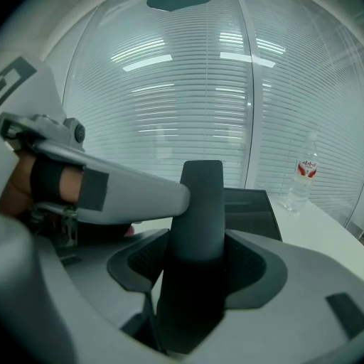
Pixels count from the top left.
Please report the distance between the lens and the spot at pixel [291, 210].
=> around 0.225 metres
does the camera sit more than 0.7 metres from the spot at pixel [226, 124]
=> no
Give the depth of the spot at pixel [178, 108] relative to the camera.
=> around 0.326 metres
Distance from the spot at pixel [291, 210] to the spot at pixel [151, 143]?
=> around 0.532 metres
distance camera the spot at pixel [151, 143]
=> around 0.388 metres
